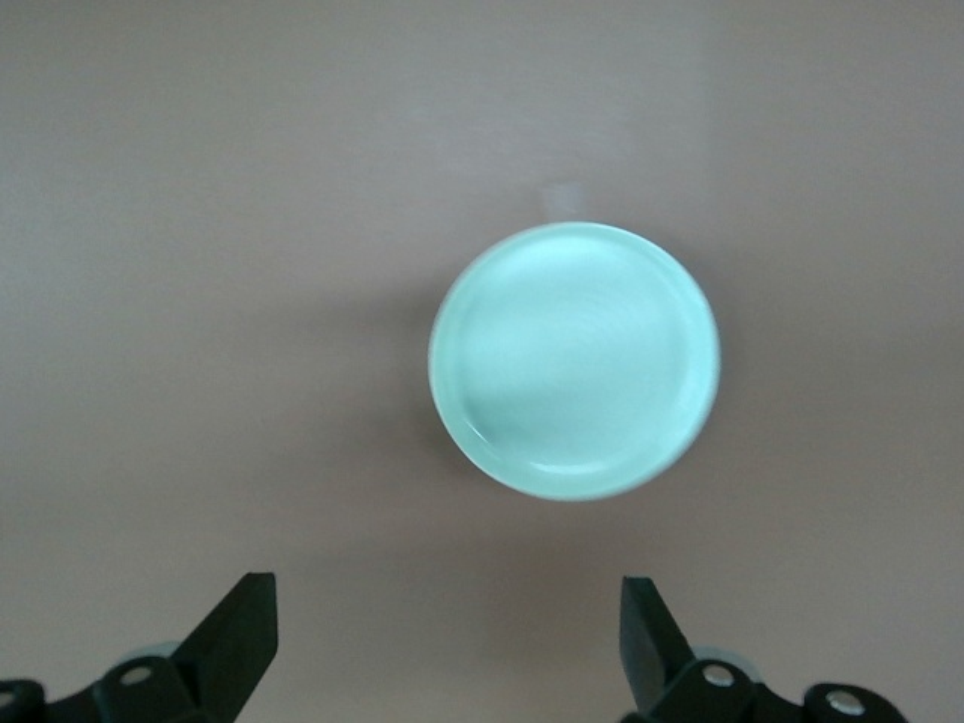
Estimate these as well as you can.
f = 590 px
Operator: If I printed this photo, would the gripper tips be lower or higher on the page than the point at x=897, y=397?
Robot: lower
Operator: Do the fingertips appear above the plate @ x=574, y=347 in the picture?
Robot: no
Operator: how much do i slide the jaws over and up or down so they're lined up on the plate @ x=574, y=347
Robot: right by 0.068 m; up by 0.056 m
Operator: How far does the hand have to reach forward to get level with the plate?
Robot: 0.228 m
